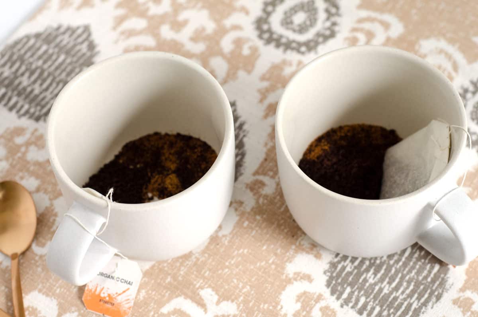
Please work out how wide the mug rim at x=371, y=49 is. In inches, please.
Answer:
3.5 inches
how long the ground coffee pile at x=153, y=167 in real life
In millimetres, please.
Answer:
72 millimetres
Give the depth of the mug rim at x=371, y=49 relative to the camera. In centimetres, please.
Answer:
40.8 centimetres
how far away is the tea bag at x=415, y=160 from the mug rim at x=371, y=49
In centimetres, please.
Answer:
5.9 centimetres
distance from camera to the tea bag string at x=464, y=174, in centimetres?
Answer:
39.9 centimetres
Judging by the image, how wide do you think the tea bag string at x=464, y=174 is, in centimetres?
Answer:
0.1 centimetres
